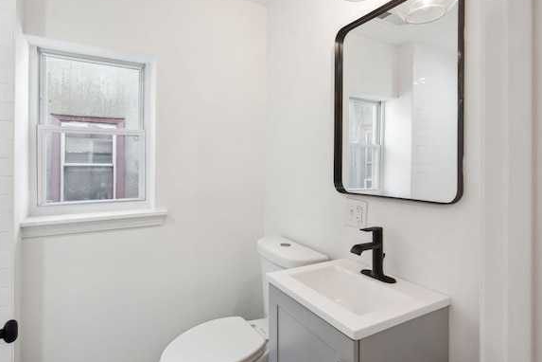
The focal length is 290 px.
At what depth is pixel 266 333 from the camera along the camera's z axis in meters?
1.48

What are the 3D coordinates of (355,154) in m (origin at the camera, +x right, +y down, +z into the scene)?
(0.38, -0.12, 1.34)

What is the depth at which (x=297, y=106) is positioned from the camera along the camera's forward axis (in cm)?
170

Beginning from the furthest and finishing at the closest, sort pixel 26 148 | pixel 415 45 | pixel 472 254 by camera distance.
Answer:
pixel 26 148
pixel 415 45
pixel 472 254

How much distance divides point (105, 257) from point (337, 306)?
125 cm

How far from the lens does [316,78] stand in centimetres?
156

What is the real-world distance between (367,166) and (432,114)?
338 mm

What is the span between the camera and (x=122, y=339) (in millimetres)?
1567

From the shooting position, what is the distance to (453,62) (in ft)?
3.16

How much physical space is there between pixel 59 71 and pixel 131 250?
1.04m

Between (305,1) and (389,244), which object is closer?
(389,244)

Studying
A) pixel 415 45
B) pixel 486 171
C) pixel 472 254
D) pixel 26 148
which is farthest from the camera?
pixel 26 148

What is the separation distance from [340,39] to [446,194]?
857 millimetres

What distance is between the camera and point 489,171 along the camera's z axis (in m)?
0.62

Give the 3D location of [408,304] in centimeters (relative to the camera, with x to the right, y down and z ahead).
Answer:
(43, 39, 92)

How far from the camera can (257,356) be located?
1.31m

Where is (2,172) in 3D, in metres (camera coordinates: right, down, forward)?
(-1.11, -0.03, 1.19)

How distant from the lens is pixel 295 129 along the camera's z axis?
5.63 feet

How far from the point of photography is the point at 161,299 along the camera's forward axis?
1.67 meters

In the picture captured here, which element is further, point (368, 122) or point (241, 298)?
point (241, 298)

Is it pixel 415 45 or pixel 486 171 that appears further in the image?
pixel 415 45

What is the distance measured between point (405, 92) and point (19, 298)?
1.90 m

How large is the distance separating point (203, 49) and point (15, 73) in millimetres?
925
